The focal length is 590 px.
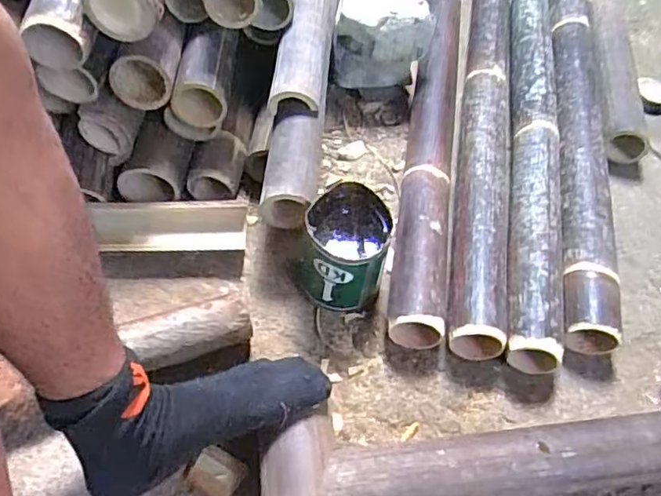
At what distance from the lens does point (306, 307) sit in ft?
2.31

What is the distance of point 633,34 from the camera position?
1058 mm

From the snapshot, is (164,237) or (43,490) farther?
(164,237)

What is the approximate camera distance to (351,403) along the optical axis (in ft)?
2.09

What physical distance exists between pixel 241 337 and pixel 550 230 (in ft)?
1.25

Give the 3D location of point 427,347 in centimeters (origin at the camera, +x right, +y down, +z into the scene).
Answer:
(11.0, 11.2, 66.9)

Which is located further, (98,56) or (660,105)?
(660,105)

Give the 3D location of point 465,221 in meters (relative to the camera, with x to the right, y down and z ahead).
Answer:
(0.167, -0.032, 0.726)

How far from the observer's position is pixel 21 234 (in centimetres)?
38.0

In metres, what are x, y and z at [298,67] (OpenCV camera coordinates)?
(-0.041, -0.229, 0.753)

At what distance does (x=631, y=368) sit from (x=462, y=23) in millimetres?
662

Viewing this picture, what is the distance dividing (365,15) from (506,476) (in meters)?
0.64

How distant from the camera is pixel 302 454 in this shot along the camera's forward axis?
20.74 inches

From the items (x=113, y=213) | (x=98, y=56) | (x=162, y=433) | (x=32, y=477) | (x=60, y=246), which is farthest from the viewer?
(x=113, y=213)

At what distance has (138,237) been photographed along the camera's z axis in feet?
2.39

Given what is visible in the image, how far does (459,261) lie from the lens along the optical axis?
687 mm

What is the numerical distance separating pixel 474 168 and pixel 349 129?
221 millimetres

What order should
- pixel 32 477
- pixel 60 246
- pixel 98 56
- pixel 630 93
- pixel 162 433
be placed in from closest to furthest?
pixel 60 246 → pixel 162 433 → pixel 32 477 → pixel 98 56 → pixel 630 93

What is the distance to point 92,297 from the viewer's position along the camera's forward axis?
0.45 meters

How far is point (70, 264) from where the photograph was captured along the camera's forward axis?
1.363ft

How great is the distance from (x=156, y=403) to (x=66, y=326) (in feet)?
0.43

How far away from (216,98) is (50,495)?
1.472 ft

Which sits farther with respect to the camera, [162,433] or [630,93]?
[630,93]
